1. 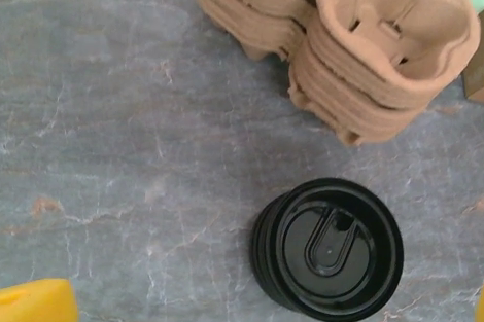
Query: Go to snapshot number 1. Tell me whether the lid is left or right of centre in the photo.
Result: right
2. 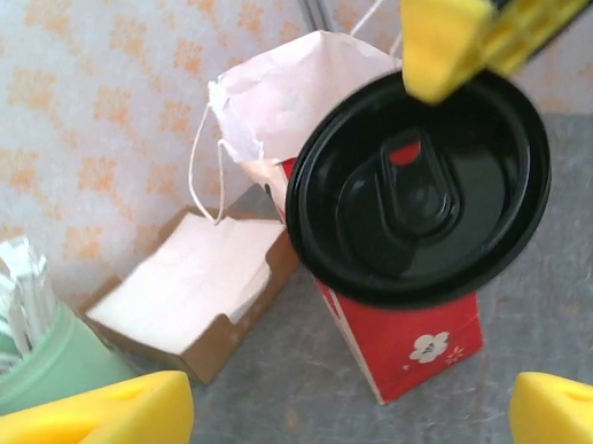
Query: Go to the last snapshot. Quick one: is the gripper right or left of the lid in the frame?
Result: left
